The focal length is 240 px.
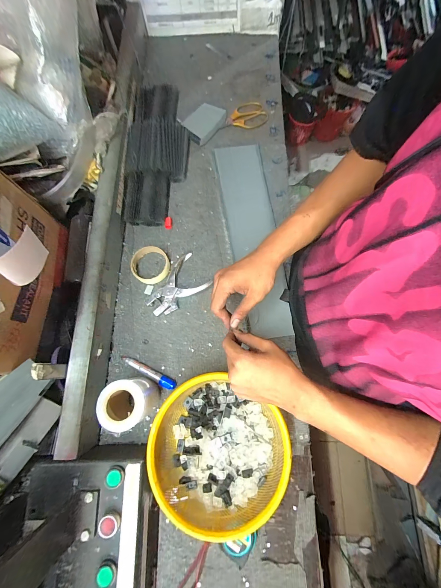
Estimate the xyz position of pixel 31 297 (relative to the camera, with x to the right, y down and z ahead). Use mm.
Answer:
(-335, 6, 429)

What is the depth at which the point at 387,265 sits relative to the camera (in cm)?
23.2

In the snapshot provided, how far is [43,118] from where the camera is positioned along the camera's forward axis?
44.5cm

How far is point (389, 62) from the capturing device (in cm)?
142.9

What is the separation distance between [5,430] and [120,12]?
1101 millimetres

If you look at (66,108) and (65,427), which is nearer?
(65,427)

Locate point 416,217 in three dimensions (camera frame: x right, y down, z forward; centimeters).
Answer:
(16.3, -6.3, 20.1)

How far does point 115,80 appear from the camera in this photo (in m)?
0.632

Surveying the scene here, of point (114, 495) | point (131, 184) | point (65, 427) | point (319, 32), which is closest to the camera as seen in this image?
point (114, 495)

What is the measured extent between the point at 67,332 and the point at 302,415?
1.540 ft

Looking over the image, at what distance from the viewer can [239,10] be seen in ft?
2.358

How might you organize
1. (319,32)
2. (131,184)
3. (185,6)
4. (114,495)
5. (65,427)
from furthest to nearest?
1. (319,32)
2. (185,6)
3. (131,184)
4. (65,427)
5. (114,495)

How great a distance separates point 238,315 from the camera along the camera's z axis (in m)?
0.406

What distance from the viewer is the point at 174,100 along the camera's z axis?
0.722 m

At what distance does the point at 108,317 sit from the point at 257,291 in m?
0.348

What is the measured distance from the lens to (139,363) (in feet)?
1.661

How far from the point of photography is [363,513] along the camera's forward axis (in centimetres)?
122.2

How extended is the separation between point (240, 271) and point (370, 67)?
1.905m

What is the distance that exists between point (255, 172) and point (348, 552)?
165.3cm

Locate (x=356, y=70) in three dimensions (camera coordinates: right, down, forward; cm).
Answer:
(81.5, -134.3, 145.1)

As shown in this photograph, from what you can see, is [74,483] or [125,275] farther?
[125,275]

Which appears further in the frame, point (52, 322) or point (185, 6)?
point (185, 6)

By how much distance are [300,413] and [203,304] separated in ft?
0.975
